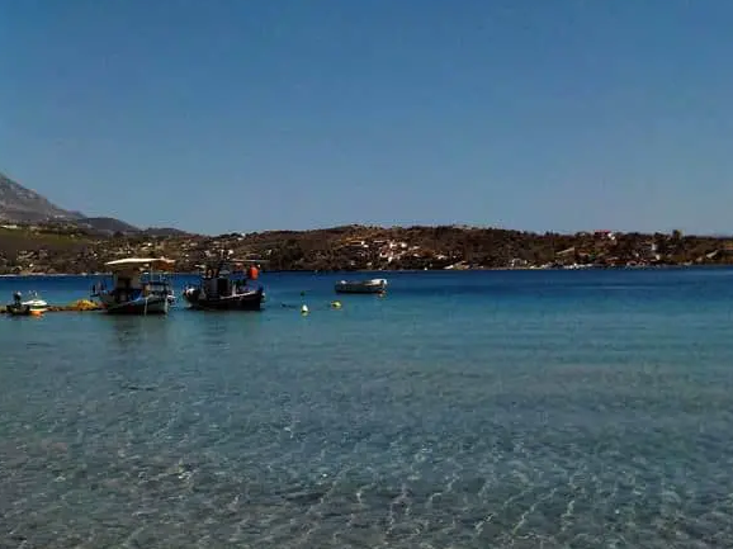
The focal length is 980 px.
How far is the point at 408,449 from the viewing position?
2610 centimetres

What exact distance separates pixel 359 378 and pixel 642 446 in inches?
734

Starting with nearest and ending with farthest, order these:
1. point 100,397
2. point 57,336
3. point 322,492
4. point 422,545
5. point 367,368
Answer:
point 422,545 → point 322,492 → point 100,397 → point 367,368 → point 57,336

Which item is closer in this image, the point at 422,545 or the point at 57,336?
the point at 422,545

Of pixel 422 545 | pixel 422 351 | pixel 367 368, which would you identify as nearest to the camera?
pixel 422 545

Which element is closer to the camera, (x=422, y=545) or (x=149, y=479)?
(x=422, y=545)

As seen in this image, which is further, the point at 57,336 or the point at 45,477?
the point at 57,336

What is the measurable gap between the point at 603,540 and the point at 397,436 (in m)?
11.2

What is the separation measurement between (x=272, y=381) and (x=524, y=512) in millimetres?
24472

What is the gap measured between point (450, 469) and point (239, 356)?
33.5 meters

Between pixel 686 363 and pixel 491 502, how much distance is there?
31.3 metres

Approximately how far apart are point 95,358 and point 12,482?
35.3 meters

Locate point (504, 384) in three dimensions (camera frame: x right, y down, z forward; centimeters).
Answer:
(554, 447, 4034)

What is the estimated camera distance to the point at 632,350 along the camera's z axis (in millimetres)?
56147

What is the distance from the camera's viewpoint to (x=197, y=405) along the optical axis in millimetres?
35225

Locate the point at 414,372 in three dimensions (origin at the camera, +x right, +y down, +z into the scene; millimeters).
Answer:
(2159, 4527, 45752)

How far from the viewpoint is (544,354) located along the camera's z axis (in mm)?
54270

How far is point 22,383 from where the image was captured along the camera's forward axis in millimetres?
42473

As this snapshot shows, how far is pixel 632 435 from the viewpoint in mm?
28085

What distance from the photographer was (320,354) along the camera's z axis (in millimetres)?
56627

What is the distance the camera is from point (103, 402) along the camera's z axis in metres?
36.2

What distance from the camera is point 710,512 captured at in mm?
19318

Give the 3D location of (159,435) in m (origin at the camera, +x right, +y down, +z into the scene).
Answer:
(-6.10, 4.73, 28.39)
